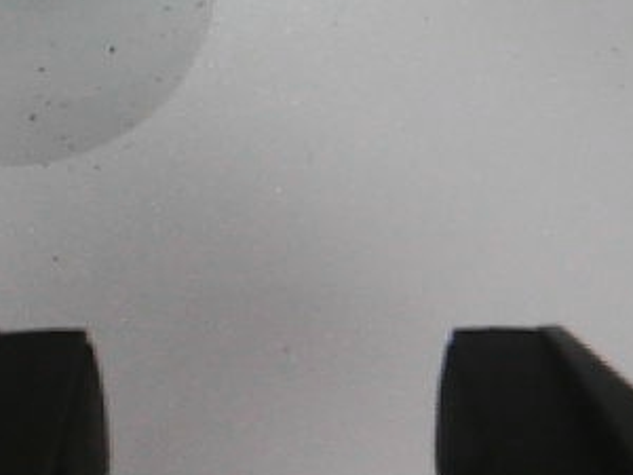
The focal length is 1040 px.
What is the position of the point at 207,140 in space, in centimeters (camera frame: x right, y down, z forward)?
(-3.6, -3.2, 34.2)

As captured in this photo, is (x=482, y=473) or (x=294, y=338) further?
(x=294, y=338)

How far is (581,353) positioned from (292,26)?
0.264 metres

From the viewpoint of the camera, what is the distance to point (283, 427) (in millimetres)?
321

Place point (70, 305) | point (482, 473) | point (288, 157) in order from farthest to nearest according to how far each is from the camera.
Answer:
point (288, 157) → point (70, 305) → point (482, 473)

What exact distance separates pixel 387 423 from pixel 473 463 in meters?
0.225

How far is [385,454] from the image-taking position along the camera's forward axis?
32.3cm

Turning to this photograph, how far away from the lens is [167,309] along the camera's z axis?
1.069ft

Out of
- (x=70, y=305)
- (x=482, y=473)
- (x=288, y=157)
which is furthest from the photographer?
(x=288, y=157)

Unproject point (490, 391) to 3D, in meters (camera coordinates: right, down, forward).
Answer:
(0.017, 0.015, 0.104)

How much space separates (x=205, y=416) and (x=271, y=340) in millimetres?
30

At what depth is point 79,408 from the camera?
0.339 feet

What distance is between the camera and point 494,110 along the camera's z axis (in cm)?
35.7

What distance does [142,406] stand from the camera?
31.7 cm

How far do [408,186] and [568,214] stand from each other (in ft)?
0.175

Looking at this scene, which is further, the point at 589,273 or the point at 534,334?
the point at 589,273

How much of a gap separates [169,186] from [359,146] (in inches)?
2.55

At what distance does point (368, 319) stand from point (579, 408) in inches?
9.13

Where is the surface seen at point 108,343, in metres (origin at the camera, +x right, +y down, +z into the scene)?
(-0.064, 0.032, 0.321)

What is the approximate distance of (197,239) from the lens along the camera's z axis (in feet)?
1.092

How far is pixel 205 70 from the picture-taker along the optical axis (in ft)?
1.142

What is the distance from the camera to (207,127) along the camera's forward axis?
0.343m

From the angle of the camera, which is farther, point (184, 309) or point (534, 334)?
point (184, 309)
